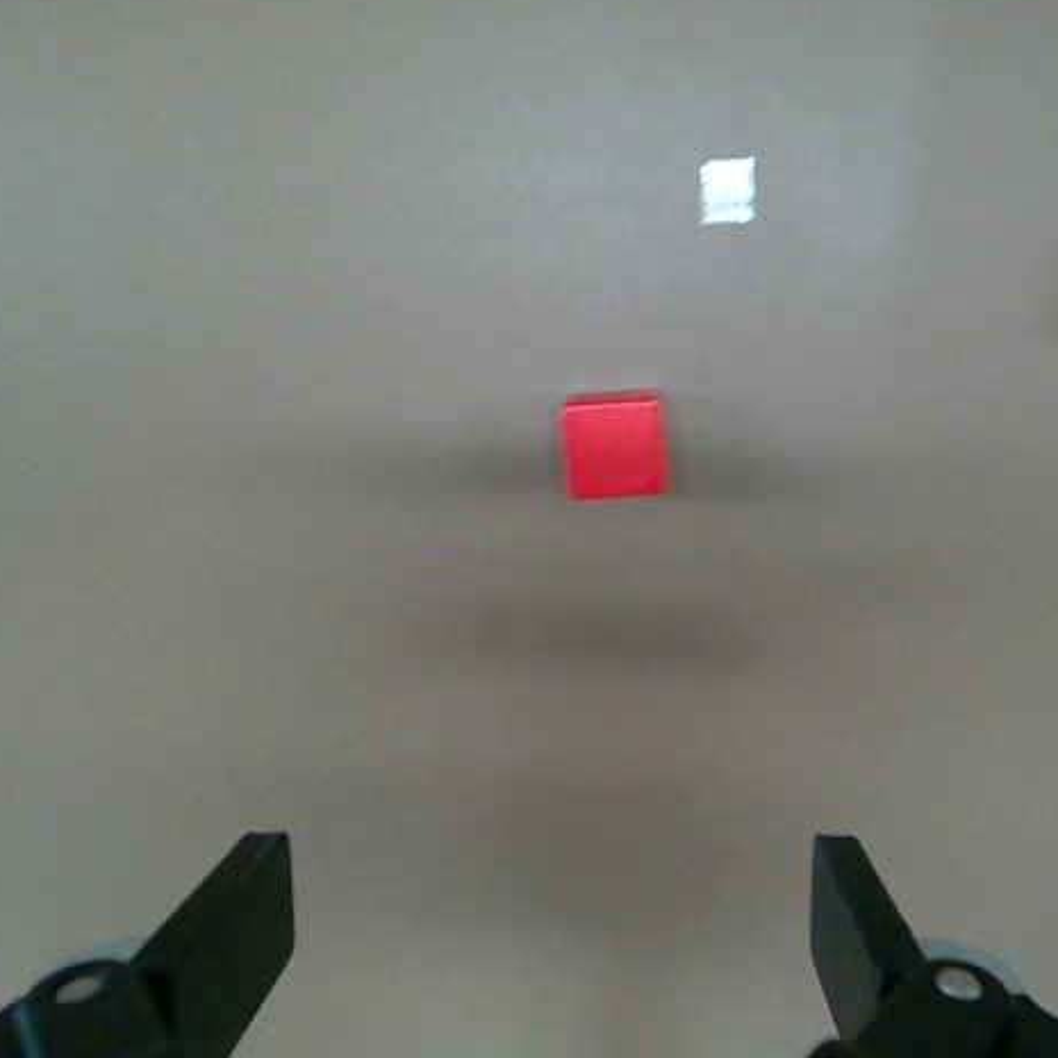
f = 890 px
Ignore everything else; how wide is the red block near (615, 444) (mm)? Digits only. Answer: 51
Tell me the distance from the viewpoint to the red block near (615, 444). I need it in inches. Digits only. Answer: 17.2
